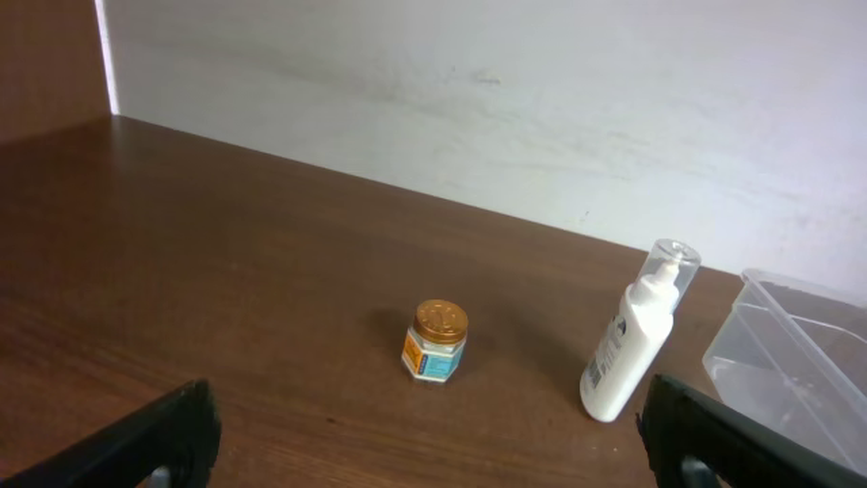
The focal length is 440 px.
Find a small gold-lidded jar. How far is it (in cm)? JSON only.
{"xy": [435, 340], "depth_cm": 30.2}
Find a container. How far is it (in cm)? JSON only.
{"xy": [787, 353], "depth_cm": 30.7}
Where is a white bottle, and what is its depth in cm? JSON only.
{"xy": [640, 327], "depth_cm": 28.1}
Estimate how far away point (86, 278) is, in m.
0.347
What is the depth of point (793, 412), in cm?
29.3
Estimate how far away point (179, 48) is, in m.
0.599
